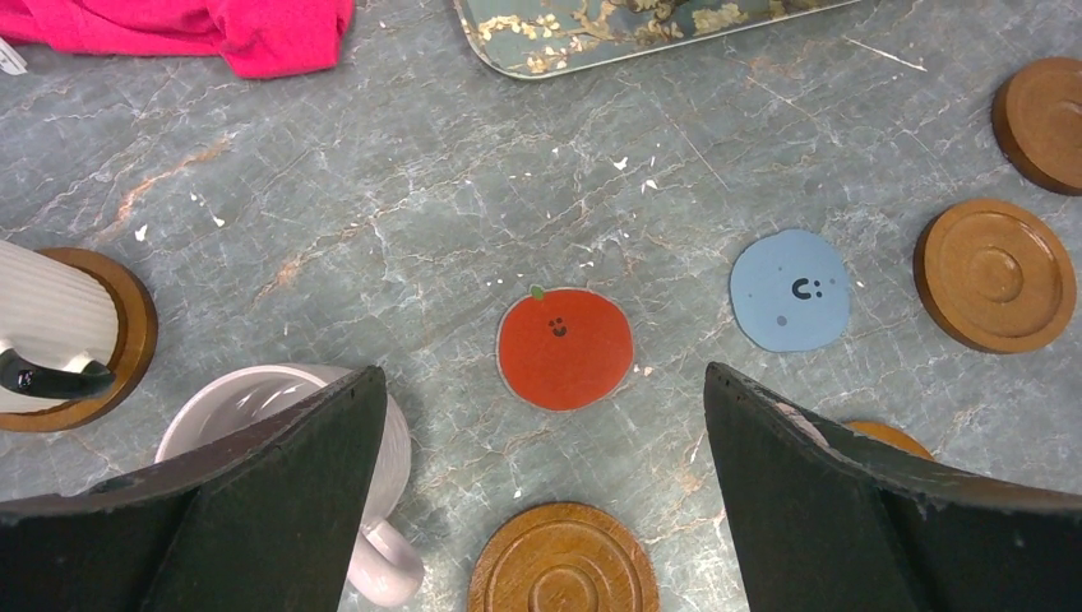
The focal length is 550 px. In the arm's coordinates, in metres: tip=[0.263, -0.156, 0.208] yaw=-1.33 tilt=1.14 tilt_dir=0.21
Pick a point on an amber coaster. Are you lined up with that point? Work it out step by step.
Amber coaster: pixel (993, 273)
Spot straight below the gripper: (526, 418)
Gap right in the image ≈ 0.323 m
Gap up in the image ≈ 0.097 m
Image right, in the arm's axes = (cos(yaw), sin(yaw)) = (cos(-1.33), sin(-1.33)) = (0.238, -0.971)
Image up, in the arm's axes = (-sin(yaw), cos(yaw)) = (0.971, 0.238)
Move = gap right × image right + gap up × image up = 0.323 × (0.238, -0.971) + 0.097 × (0.971, 0.238) = (0.171, -0.291) m
New position = tip + move = (0.263, -0.156) + (0.171, -0.291) = (0.434, -0.447) m
Length of the move = √(0.171² + (-0.291)²) = 0.338 m
Lined up (within 0.02 m)? 0.338 ≥ 0.02, so no
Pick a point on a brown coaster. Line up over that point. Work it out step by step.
Brown coaster: pixel (565, 561)
Spot straight below the gripper: (526, 418)
Gap right in the image ≈ 0.023 m
Gap up in the image ≈ -0.082 m
Image right, in the arm's axes = (cos(yaw), sin(yaw)) = (cos(-1.33), sin(-1.33)) = (0.238, -0.971)
Image up, in the arm's axes = (-sin(yaw), cos(yaw)) = (0.971, 0.238)
Move = gap right × image right + gap up × image up = 0.023 × (0.238, -0.971) + (-0.082) × (0.971, 0.238) = (-0.074, -0.042) m
New position = tip + move = (0.263, -0.156) + (-0.074, -0.042) = (0.189, -0.198) m
Length of the move = √((-0.074)² + (-0.042)²) = 0.085 m
Lined up before the move (within 0.02 m)? 0.085 ≥ 0.02, so no
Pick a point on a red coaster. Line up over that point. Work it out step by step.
Red coaster: pixel (565, 349)
Spot straight below the gripper: (526, 418)
Gap right in the image ≈ 0.025 m
Gap up in the image ≈ 0.042 m
Image right, in the arm's axes = (cos(yaw), sin(yaw)) = (cos(-1.33), sin(-1.33)) = (0.238, -0.971)
Image up, in the arm's axes = (-sin(yaw), cos(yaw)) = (0.971, 0.238)
Move = gap right × image right + gap up × image up = 0.025 × (0.238, -0.971) + 0.042 × (0.971, 0.238) = (0.047, -0.014) m
New position = tip + move = (0.263, -0.156) + (0.047, -0.014) = (0.310, -0.170) m
Length of the move = √(0.047² + (-0.014)²) = 0.049 m
Lined up before the move (within 0.02 m)? 0.049 ≥ 0.02, so no
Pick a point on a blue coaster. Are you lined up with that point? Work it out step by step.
Blue coaster: pixel (790, 279)
Spot straight below the gripper: (526, 418)
Gap right in the image ≈ 0.177 m
Gap up in the image ≈ 0.090 m
Image right, in the arm's axes = (cos(yaw), sin(yaw)) = (cos(-1.33), sin(-1.33)) = (0.238, -0.971)
Image up, in the arm's axes = (-sin(yaw), cos(yaw)) = (0.971, 0.238)
Move = gap right × image right + gap up × image up = 0.177 × (0.238, -0.971) + 0.090 × (0.971, 0.238) = (0.130, -0.150) m
New position = tip + move = (0.263, -0.156) + (0.130, -0.150) = (0.393, -0.306) m
Length of the move = √(0.130² + (-0.150)²) = 0.198 m
Lined up (within 0.02 m)? 0.198 ≥ 0.02, so no
